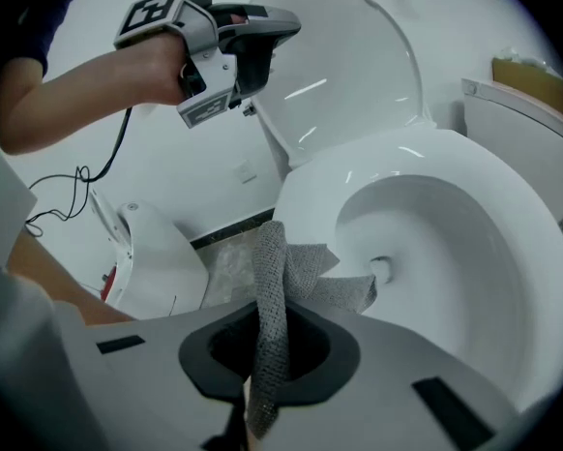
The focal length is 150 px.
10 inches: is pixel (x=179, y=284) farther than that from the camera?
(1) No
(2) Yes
(2)
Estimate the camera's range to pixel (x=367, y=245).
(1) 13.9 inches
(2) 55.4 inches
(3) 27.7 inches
(1)
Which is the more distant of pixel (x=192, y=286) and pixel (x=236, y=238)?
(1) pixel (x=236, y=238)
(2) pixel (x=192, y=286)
(1)
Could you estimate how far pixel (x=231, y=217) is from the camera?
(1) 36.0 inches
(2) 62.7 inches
(1)
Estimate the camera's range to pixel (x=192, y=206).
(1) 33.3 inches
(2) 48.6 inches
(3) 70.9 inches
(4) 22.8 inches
(1)
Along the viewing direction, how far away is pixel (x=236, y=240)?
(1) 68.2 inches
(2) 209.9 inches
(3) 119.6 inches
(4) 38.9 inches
(4)
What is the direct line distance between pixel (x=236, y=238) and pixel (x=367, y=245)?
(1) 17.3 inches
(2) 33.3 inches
(2)
